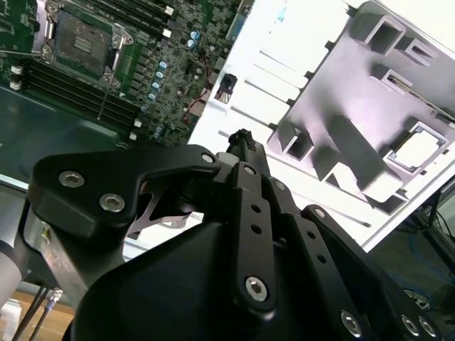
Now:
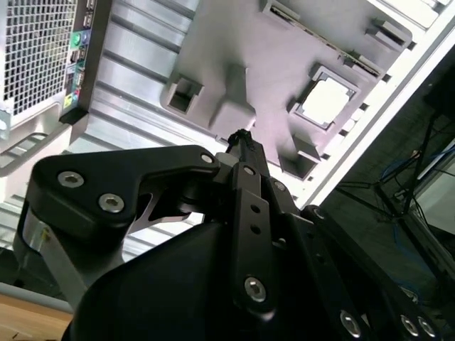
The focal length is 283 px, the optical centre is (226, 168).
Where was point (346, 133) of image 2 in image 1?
[425, 172]
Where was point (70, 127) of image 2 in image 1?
hidden
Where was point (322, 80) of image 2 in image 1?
[417, 132]
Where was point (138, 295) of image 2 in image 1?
on the gripper
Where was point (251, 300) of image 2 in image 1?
on the gripper
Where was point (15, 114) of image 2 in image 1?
hidden
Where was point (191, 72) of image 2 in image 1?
[301, 122]
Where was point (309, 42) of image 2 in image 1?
[409, 100]
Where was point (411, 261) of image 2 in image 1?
[426, 268]
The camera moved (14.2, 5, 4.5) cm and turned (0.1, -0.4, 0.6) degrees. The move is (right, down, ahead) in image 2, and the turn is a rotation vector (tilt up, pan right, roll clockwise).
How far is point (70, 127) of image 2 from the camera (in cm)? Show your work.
Same point in image 1: hidden, so can't triangulate
Depth ≈ 31.3 cm
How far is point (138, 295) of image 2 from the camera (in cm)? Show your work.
Same point in image 1: it moves with the camera, so can't triangulate
Depth ≈ 5.9 cm
